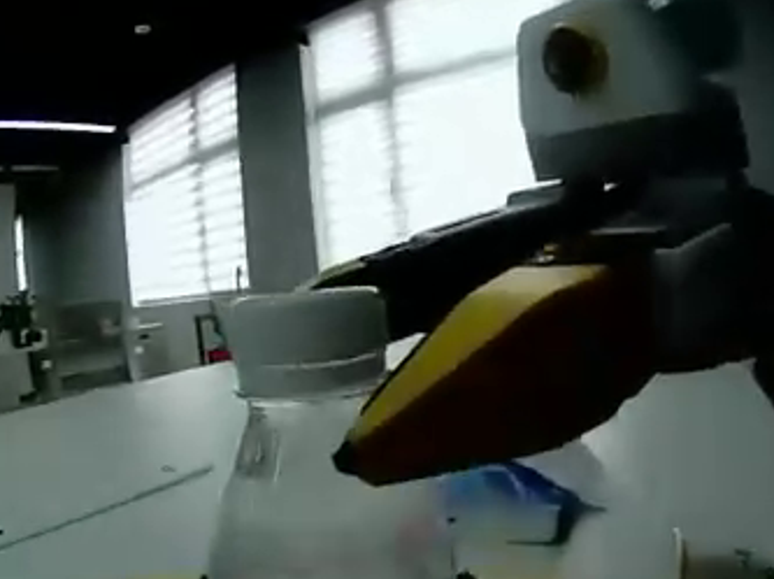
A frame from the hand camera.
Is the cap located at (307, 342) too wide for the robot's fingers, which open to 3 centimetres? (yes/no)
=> No
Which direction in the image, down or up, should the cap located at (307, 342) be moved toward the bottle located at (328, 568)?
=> down
